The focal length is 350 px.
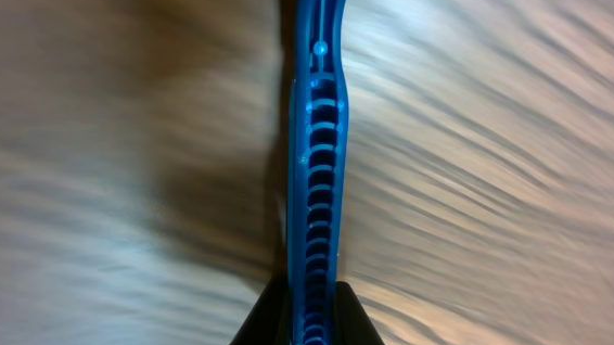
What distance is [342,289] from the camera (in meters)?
0.084

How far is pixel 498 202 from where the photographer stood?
9.8cm

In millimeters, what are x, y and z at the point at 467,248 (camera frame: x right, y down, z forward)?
(47, 23, 103)

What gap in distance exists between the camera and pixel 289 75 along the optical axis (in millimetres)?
74

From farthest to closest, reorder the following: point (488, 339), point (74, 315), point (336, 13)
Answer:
point (488, 339) → point (74, 315) → point (336, 13)

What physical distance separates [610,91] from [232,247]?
104mm

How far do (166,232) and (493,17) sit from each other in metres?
0.089

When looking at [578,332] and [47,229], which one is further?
[578,332]

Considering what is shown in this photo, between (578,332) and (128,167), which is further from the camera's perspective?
(578,332)

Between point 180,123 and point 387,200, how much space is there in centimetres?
5.4

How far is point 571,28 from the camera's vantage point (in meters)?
0.080

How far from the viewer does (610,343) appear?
0.137 m

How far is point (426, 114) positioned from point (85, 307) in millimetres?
98

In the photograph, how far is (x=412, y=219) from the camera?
0.313 ft

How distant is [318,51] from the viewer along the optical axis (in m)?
0.070

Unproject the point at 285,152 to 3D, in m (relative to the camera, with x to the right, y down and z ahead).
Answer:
(-0.005, -0.005, 0.081)

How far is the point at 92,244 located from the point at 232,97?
49mm

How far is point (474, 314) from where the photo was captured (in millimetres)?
116

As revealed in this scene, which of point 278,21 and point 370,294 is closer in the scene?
point 278,21

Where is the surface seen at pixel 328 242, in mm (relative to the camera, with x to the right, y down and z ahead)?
(5, 17, 87)

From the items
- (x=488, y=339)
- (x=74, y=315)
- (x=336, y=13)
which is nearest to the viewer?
(x=336, y=13)

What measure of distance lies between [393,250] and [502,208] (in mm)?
33

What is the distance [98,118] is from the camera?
0.234ft
